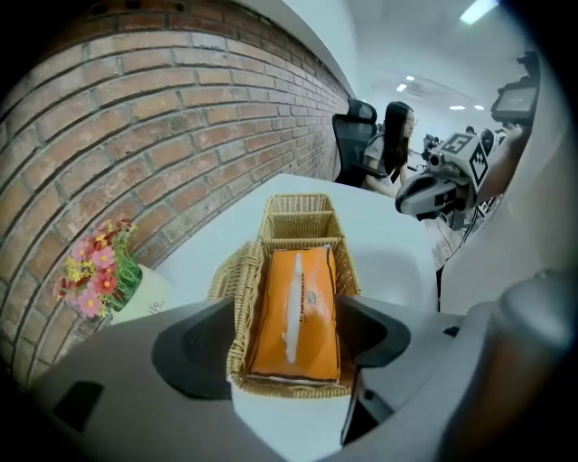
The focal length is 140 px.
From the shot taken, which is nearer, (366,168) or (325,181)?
(325,181)

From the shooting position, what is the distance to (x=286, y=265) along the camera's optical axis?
0.540 ft

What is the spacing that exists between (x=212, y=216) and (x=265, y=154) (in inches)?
13.32

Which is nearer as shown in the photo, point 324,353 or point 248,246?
point 324,353

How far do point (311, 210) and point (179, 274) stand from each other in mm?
336

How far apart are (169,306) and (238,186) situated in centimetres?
40.7

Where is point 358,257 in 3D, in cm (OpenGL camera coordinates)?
(14.9, -5.5, -26.7)

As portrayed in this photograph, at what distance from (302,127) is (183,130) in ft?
2.37

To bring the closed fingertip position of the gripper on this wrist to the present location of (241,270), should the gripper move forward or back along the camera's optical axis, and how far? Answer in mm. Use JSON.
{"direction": "forward", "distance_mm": 52}

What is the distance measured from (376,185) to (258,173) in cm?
83.2

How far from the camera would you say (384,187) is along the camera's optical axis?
0.83 meters

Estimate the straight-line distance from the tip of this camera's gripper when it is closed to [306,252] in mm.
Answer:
74

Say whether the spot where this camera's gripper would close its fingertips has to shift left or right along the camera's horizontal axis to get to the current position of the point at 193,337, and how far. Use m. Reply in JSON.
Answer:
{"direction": "left", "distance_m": 0.047}

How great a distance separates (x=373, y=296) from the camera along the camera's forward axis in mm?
206

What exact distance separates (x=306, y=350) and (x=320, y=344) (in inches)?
0.58

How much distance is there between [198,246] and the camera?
31.4 cm

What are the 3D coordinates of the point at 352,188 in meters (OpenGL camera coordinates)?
(0.250, 0.169, -0.482)

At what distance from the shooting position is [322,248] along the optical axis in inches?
7.24

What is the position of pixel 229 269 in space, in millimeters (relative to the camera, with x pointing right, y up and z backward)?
(-87, -57, -192)

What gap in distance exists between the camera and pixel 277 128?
1.742 ft

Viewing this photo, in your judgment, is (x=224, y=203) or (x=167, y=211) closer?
(x=167, y=211)

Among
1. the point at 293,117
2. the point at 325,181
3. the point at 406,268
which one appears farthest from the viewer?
the point at 293,117

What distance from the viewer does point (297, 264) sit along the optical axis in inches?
6.40

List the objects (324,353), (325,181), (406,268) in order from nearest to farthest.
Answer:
1. (324,353)
2. (406,268)
3. (325,181)

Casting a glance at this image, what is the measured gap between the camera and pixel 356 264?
255mm

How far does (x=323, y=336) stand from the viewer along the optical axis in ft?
0.38

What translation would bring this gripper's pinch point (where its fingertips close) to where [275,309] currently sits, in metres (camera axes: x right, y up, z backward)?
(-0.022, -0.031, -0.025)
